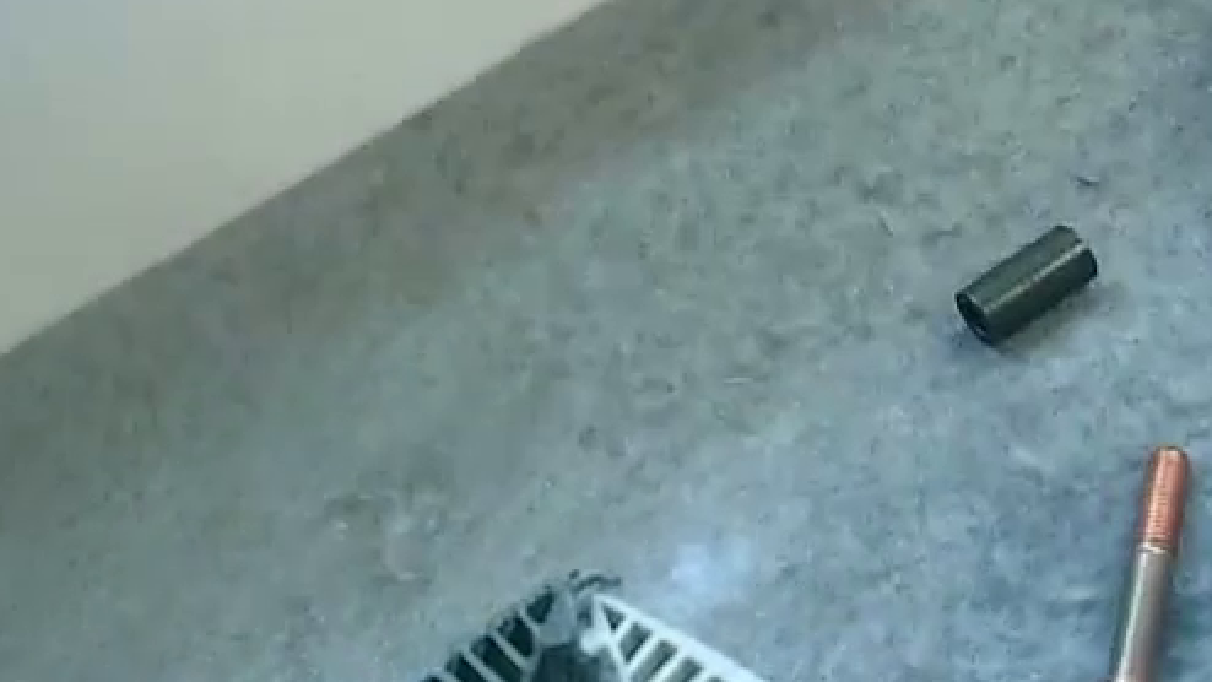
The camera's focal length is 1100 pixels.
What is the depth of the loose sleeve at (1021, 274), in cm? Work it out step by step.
Actual size ≈ 1.8 cm
Opposite edges: (1008, 255), (1045, 311)
Size in pixels = sqrt((1045 - 1008)^2 + (311 - 255)^2) = 67 px
Distance from the camera = focal length * actual size / size in pixels = 1100 * 1.8 / 67 = 29.6 cm
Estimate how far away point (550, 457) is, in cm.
34.7
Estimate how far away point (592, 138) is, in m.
0.422
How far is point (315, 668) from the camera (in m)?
0.339
